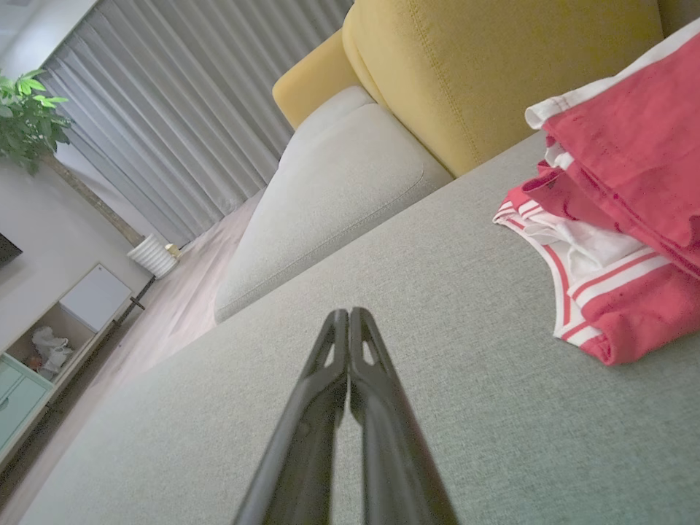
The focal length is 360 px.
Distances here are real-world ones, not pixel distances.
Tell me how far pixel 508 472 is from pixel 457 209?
26.1cm

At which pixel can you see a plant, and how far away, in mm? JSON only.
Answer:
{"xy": [12, 120], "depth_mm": 2684}

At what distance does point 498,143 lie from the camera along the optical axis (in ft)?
1.772

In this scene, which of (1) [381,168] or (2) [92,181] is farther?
(2) [92,181]

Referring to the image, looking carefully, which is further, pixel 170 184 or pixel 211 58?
pixel 170 184

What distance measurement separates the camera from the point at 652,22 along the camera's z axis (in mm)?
470

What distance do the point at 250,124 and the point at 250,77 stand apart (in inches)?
16.10

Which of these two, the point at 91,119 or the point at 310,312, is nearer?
the point at 310,312

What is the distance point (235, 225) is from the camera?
3.240 m

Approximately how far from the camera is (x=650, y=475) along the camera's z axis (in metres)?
0.137

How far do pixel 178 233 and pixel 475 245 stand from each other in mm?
4404

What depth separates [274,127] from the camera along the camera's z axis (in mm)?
3678

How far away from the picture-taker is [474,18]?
0.461 m

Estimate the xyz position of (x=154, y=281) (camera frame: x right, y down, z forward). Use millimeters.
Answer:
(-1961, 186, 3557)

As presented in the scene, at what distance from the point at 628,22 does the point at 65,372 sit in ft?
9.454

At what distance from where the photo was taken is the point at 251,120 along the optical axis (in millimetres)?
3646

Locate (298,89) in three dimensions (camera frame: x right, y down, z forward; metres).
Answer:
(-0.376, -1.260, 2.714)

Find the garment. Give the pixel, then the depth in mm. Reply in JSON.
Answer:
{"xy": [673, 183], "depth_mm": 164}

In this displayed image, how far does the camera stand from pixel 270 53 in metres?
3.386
